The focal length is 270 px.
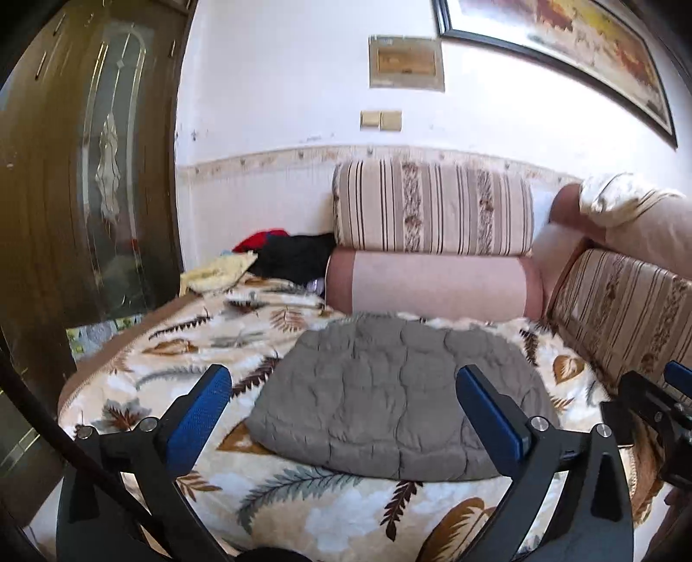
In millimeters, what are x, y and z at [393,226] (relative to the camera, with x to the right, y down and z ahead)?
(168, -216, 880)

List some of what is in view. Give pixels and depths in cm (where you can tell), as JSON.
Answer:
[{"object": "dark wooden cabinet", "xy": [87, 173]}, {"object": "leaf-patterned blanket", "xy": [303, 506], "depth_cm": 28.0}, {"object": "grey quilted garment", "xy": [398, 398], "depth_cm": 37.4}, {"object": "pink bolster", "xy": [433, 290], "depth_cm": 84.6}]

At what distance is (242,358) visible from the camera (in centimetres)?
59.2

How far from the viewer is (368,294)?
2.900 ft

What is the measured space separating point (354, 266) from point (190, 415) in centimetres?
85.0

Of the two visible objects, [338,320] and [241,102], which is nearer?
[338,320]

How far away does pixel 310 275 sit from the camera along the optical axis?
0.998 metres

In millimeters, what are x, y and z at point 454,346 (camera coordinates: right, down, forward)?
(213, 110, 477)

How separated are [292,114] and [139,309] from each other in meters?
1.156

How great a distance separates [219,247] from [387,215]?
891 millimetres

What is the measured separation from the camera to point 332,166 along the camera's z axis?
104.9 centimetres

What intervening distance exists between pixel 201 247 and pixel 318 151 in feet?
2.631

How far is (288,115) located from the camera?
99.5 cm

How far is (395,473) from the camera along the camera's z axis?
309 mm

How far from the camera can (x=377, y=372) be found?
0.425 meters

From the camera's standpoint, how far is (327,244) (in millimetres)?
1038

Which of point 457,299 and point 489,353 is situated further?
point 457,299

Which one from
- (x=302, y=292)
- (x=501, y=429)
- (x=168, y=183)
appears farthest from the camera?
(x=168, y=183)
